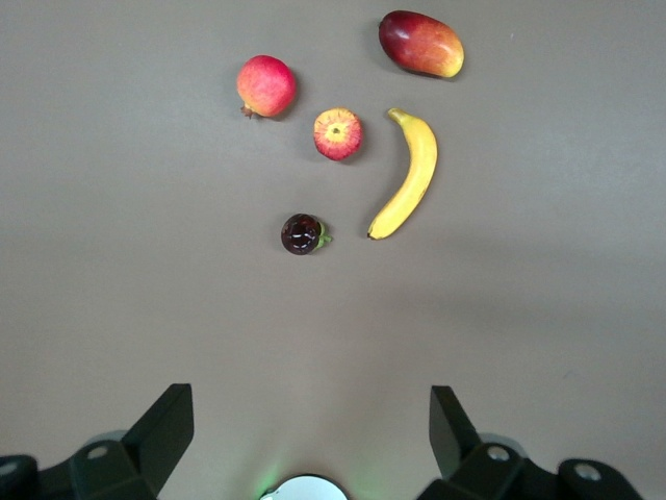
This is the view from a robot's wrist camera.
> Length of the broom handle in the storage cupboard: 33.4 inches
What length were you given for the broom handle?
33.4 inches
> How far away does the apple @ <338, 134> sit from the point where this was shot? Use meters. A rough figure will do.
0.55 m.
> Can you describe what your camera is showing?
Several pieces of what look like real or toy fruit, including a yellow banana, and a small dark, shiny item with a green stem are spread out on a grey surface, with two black gripper fingers at the bottom.
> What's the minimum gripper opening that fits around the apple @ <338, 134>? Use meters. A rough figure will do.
0.07 m.
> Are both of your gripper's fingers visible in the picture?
Yes, both are visible.
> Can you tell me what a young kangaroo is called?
A young kangaroo is called a joey.
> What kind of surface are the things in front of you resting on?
They are resting on a plain, smooth grey surface.
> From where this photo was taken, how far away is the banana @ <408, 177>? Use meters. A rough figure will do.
0.58 m.
